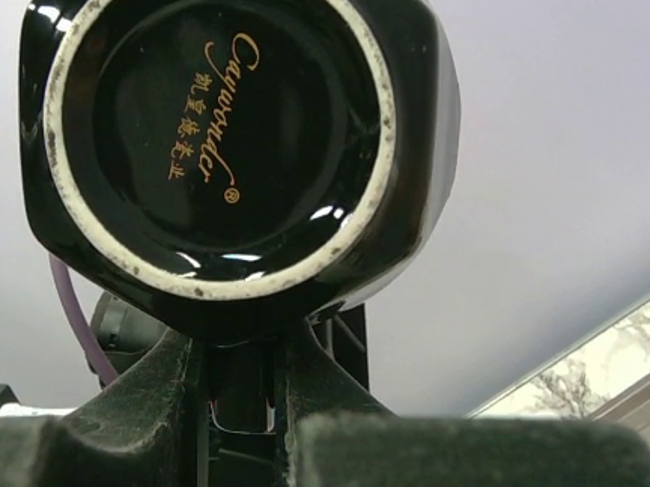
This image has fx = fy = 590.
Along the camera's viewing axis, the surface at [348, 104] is 82 mm out.
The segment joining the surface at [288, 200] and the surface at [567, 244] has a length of 779 mm.
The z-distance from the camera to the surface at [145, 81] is 82 mm.
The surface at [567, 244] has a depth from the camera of 794 mm.
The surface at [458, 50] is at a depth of 694 mm.
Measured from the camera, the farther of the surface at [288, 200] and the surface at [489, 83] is the surface at [489, 83].
